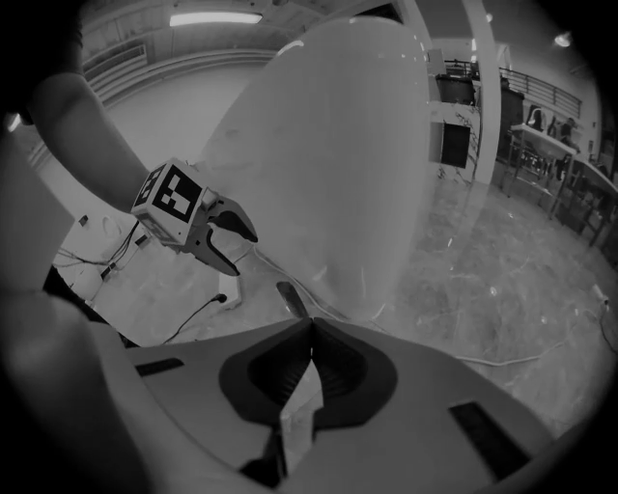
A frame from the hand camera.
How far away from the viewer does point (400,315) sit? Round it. Around 39 centimeters.
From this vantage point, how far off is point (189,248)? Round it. I'd estimate 18 centimeters.
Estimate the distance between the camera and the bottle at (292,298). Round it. Depth: 34 centimeters.
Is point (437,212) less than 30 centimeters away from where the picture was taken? no
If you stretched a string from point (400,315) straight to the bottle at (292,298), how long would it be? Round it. 34 centimeters or so.
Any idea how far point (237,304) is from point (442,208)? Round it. My estimate is 127 centimeters.
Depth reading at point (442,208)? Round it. 75 centimeters or so.
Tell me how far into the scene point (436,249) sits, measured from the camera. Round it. Point (436,249) sits about 53 centimeters away.
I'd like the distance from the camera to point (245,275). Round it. It's 65 centimeters away.
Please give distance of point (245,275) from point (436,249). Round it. About 88 centimeters apart.
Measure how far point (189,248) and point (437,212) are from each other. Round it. It comes to 113 centimeters.
